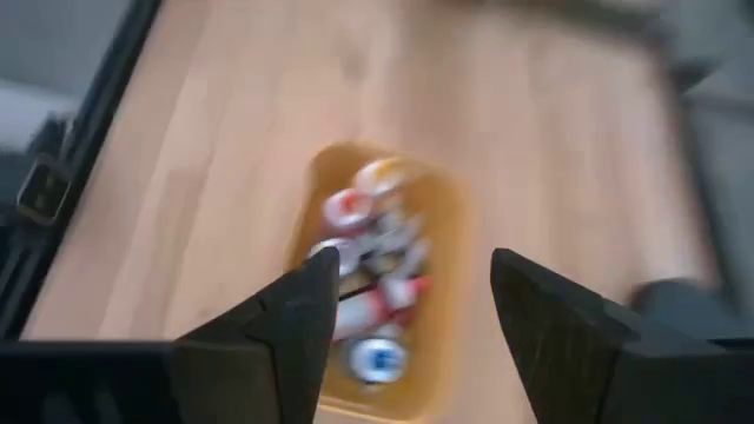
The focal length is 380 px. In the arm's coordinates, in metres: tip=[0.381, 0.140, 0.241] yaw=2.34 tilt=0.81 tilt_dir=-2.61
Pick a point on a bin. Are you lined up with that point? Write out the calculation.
Bin: at (447, 240)
Going straight down, the gripper lands at: (321, 347)
Error right in the image: about 0.105 m
Error up in the image: about 0.092 m
Image right, in the arm's axes = (cos(yaw), sin(yaw)) = (cos(2.34), sin(2.34)) = (-0.696, 0.718)
Image up, in the arm's axes = (-sin(yaw), cos(yaw)) = (-0.718, -0.696)
Move = error right * image right + error up * image up = 0.105 * (-0.696, 0.718) + 0.092 * (-0.718, -0.696) = (-0.139, 0.011) m
Goal = tip + move = (0.381, 0.140) + (-0.139, 0.011) = (0.242, 0.151) m
Distance to move = sqrt((-0.139)^2 + 0.011^2) = 0.139 m
Lined up (within 0.02 m)? 0.139 >= 0.02, so no
